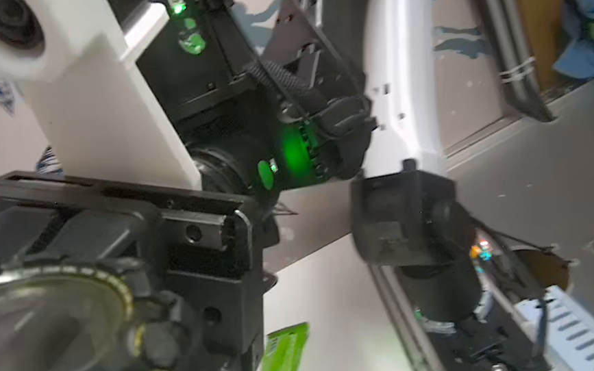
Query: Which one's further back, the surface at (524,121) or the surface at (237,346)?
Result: the surface at (524,121)
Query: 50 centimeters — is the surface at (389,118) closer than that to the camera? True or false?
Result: true
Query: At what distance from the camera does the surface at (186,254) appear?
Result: 15.2 centimeters
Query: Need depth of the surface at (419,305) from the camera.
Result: 40.4 centimeters
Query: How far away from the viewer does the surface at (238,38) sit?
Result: 25.2 centimeters
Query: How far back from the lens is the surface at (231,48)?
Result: 24.6 centimeters
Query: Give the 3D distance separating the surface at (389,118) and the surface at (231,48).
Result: 15.9 centimeters
